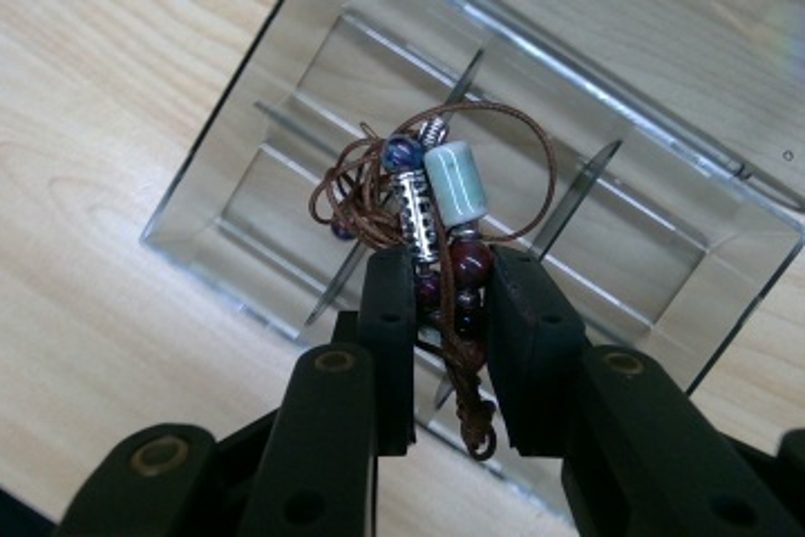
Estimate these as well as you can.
At full length, the pale green bead at (455, 182) measures close to 0.016 m.
From the lens, the silver bead at (417, 213) is about 0.100 m away.
Of the two, the pale green bead at (455, 182) and the lid at (721, 92), the one nearest the camera is the pale green bead.
